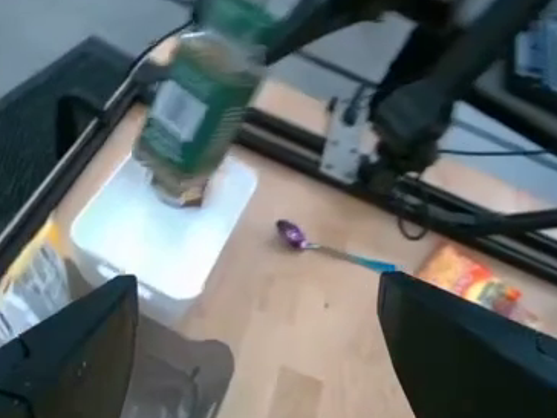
Q: What's the real length of the green lid, longest dimension? [millimeters]
A: 37 millimetres
Q: Could you tell me the width of the green lid? [millimeters]
A: 20 millimetres
Q: How far back from the lens is the green lid? [millimeters]
A: 251 millimetres
Q: Measure the green lid at column 237, row 19 to the purple spoon at column 291, row 235, straight line. [millimeters]
A: 394 millimetres
